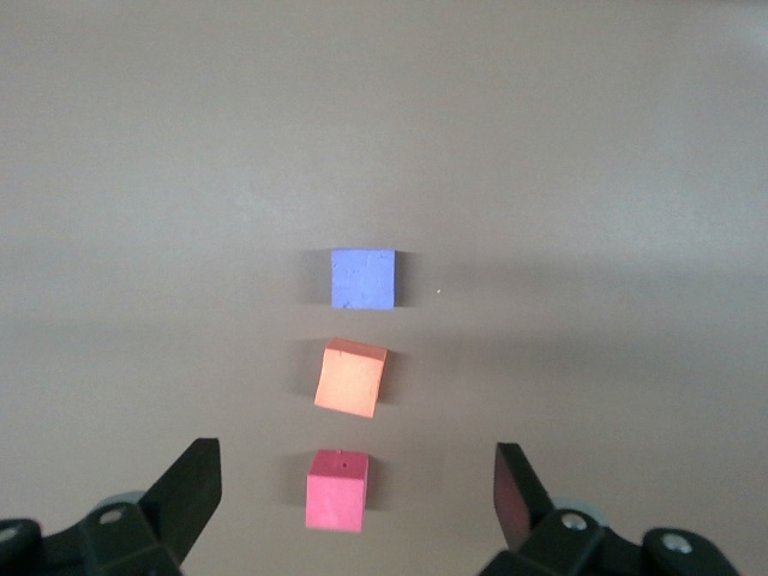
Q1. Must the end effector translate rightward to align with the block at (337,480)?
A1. No

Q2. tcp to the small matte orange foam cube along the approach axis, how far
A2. 12.0 in

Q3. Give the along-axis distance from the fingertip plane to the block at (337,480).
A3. 12.0 in

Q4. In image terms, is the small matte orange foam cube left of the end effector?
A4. Yes

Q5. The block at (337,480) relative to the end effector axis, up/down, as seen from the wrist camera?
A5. Down by 6.3 in

